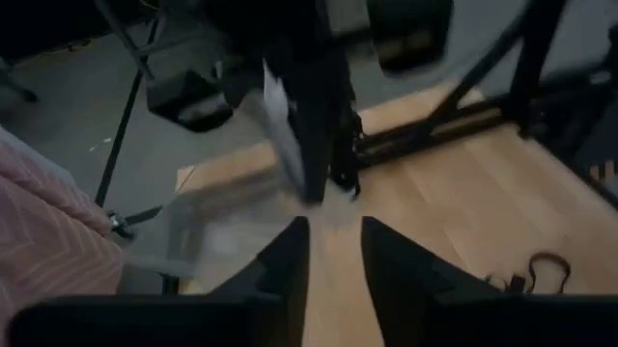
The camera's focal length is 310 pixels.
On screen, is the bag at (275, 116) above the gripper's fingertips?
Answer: yes
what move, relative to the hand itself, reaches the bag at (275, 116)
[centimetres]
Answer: 3.0 left / 2.7 up / 7.9 forward
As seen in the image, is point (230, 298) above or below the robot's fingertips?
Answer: below
